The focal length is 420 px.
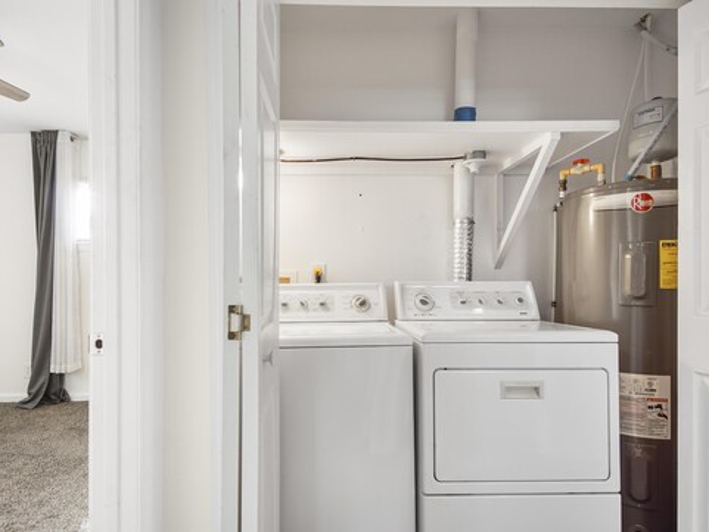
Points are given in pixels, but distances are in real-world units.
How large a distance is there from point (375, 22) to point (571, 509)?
2334 millimetres

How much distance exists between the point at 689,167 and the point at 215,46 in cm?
154

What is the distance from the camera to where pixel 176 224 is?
1012 mm

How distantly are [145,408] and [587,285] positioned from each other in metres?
1.68

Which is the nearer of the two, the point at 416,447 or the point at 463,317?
the point at 416,447

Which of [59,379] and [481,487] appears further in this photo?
[59,379]

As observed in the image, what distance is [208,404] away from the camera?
1011 millimetres

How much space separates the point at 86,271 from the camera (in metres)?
3.59

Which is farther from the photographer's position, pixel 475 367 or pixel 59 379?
pixel 59 379

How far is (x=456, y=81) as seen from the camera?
2.11 meters

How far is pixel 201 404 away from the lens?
1.01m

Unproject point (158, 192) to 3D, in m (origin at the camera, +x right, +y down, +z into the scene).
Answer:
(-0.47, -0.18, 0.98)

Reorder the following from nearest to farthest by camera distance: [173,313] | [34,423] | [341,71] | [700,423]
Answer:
[173,313]
[700,423]
[341,71]
[34,423]

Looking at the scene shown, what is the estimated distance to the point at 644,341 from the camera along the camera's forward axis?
64.3 inches

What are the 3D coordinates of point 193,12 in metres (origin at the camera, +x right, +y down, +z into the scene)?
(-0.40, -0.63, 1.02)

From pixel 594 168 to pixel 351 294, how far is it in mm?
1246

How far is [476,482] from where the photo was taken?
4.80 ft

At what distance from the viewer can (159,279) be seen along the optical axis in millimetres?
983

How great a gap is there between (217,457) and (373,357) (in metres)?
0.68

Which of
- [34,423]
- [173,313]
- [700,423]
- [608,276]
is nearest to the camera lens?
[173,313]

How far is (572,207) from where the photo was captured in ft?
6.01

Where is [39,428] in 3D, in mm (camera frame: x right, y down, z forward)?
(-2295, 1178, 2955)

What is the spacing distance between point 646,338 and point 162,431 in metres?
1.70
